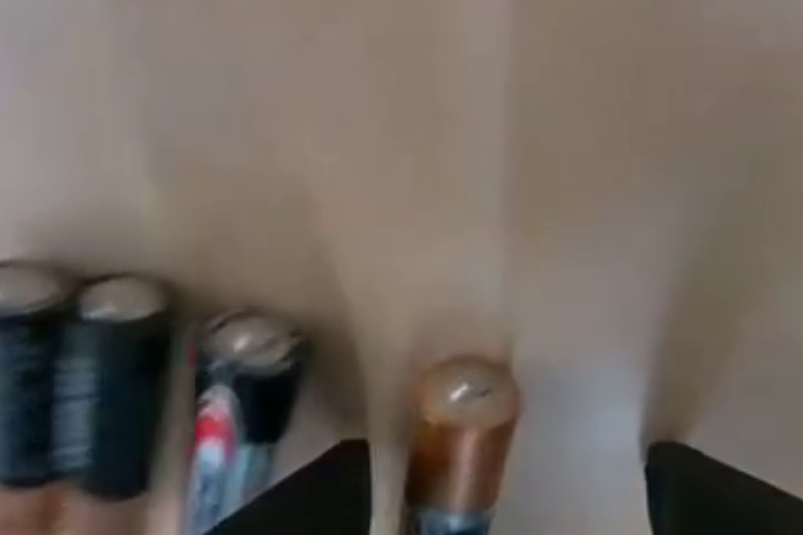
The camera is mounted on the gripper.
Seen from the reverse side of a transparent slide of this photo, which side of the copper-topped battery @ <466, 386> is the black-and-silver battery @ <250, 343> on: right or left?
right
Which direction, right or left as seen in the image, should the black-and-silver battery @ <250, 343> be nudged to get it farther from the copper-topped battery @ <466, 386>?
left
